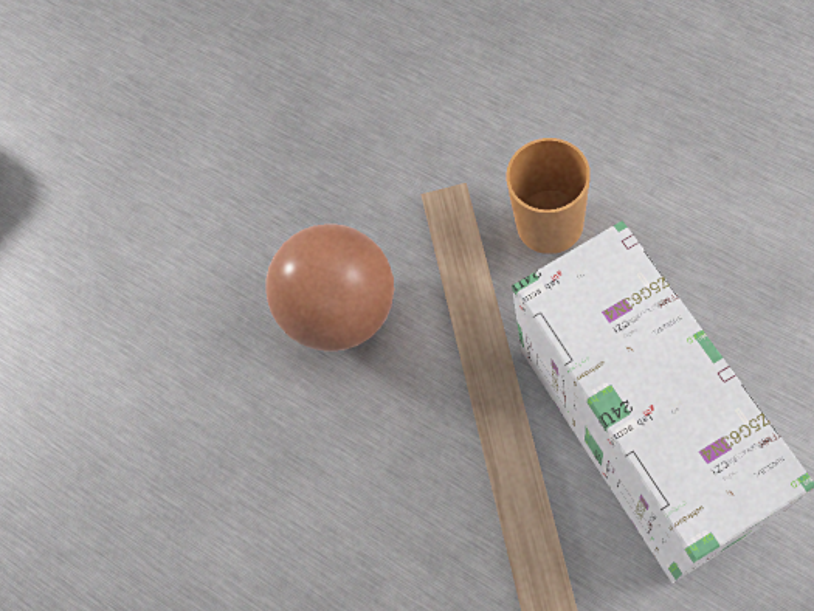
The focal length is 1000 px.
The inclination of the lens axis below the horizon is 67°.
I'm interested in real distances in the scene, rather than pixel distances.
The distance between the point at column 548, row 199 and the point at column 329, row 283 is 0.120 m.
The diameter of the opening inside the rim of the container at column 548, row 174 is 0.033 m.
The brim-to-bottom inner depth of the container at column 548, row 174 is 0.044 m.
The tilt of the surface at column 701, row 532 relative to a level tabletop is 0°.
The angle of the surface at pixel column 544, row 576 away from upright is 90°.
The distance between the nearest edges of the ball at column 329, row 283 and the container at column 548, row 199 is 0.061 m.
